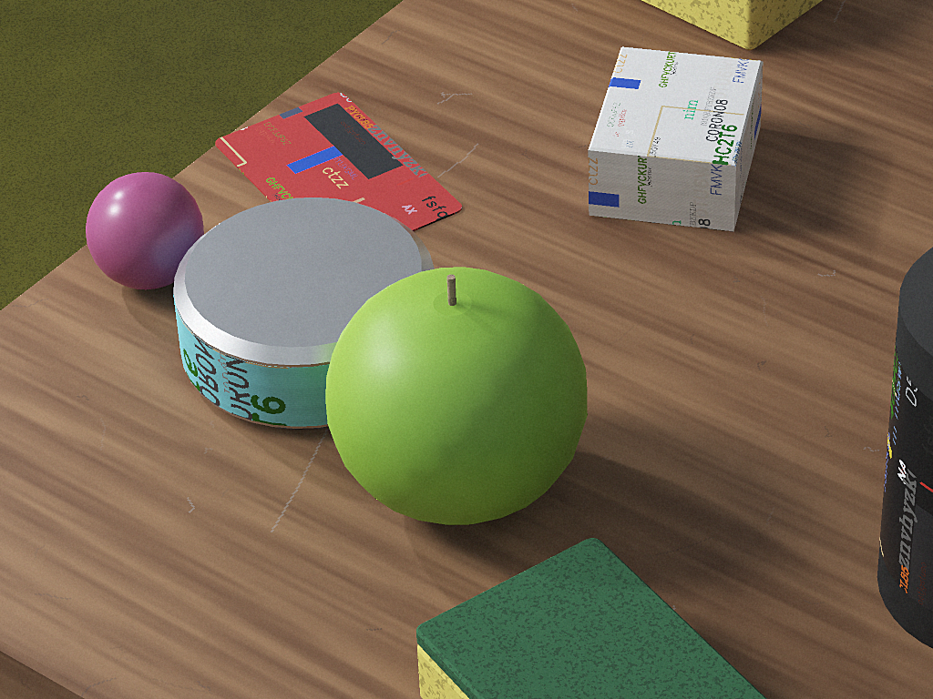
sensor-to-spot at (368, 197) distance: 104.9 centimeters
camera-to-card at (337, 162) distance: 106.5 centimeters
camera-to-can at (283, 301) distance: 95.3 centimeters
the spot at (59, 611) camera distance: 90.0 centimeters
